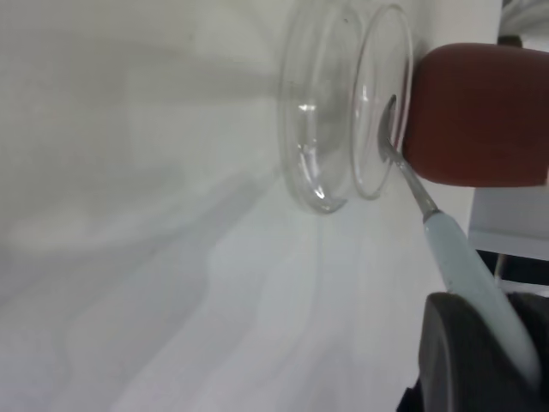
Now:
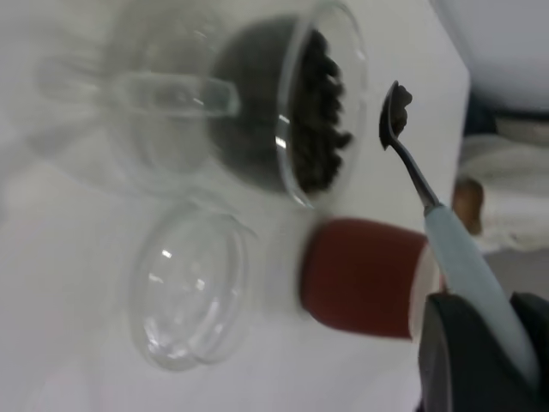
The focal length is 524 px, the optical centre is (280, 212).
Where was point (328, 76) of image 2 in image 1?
out of view
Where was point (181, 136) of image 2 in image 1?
out of view
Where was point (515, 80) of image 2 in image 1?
out of view
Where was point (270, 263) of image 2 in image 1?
[382, 94]
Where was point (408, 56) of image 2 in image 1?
out of view
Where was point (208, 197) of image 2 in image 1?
out of view
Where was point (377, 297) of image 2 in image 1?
[511, 129]
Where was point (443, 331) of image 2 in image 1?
on the gripper
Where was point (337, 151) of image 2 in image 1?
out of view
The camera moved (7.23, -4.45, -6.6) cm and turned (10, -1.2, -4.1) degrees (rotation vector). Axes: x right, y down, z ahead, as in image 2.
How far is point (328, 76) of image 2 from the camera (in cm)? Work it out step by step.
In image 1: out of view, so can't triangulate
Depth: about 23.5 cm
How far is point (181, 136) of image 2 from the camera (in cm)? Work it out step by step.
In image 1: out of view, so can't triangulate
Depth: about 26.0 cm
